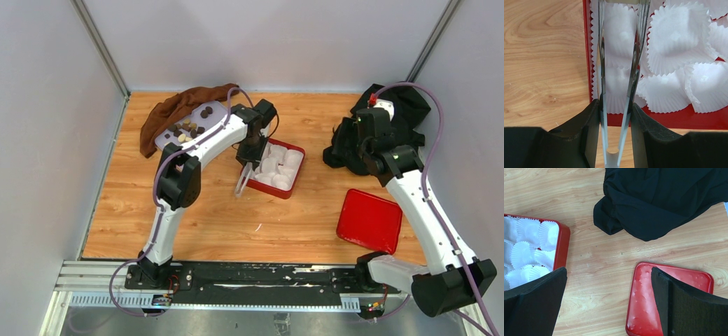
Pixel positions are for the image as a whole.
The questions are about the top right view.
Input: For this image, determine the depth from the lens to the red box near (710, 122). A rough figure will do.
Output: I'd estimate 19 cm.
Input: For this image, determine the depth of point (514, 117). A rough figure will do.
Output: I'd estimate 26 cm.
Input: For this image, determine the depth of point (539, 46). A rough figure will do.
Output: I'd estimate 18 cm.
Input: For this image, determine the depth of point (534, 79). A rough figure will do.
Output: I'd estimate 21 cm.
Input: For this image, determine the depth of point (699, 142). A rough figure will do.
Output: I'd estimate 3 cm.
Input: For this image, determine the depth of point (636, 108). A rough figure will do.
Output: I'd estimate 12 cm.
